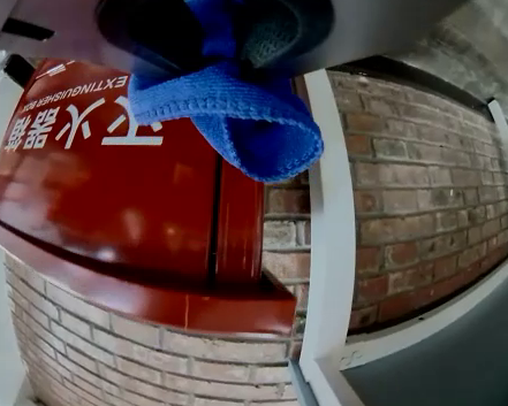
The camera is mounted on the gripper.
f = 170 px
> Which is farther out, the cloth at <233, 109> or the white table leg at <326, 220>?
The white table leg
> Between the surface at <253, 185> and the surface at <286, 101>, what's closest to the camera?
The surface at <286, 101>
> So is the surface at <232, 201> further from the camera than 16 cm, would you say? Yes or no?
No
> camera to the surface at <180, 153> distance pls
About 10.1 cm
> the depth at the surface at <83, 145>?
About 8.1 cm
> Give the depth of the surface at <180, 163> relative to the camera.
About 10.1 cm
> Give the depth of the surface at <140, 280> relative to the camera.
About 7.4 cm
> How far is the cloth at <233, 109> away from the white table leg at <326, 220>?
About 23.1 cm
